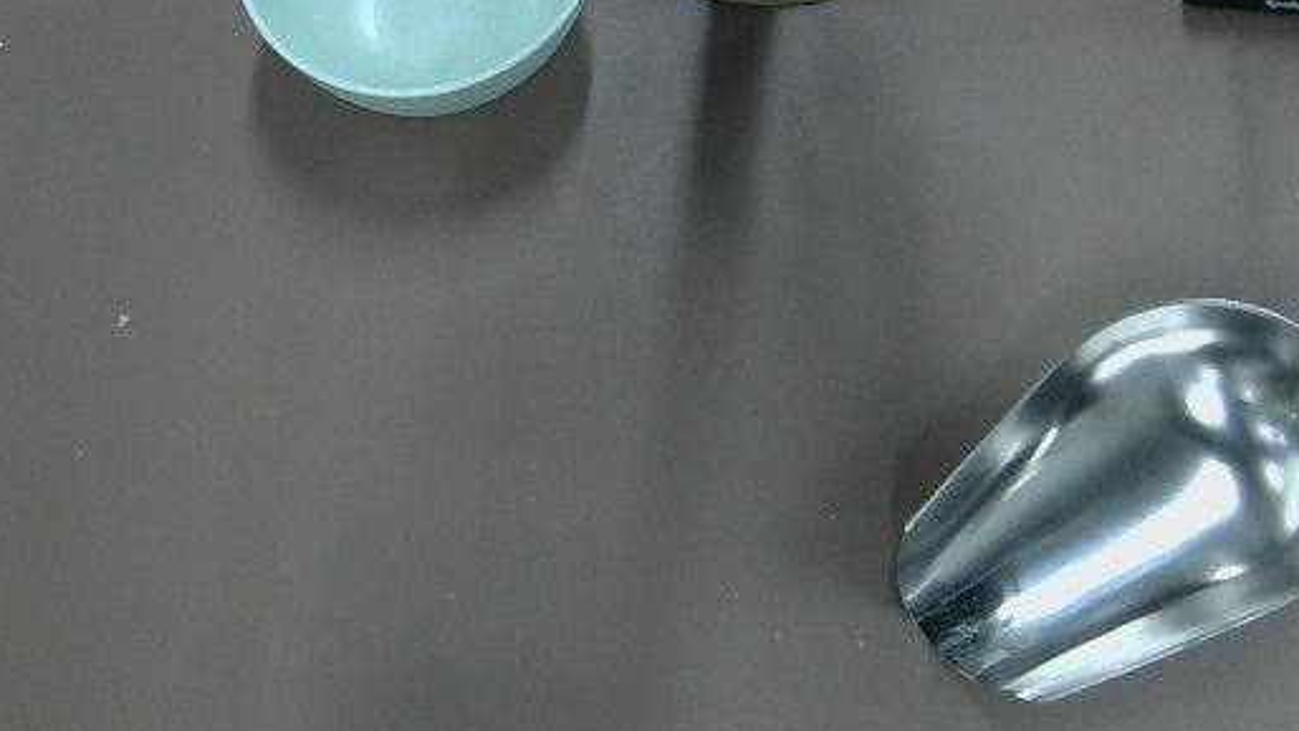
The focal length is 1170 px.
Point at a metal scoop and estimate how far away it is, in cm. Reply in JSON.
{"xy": [1135, 514], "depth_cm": 36.8}
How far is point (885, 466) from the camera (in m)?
0.41
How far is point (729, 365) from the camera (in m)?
0.42
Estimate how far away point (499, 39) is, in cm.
45.4
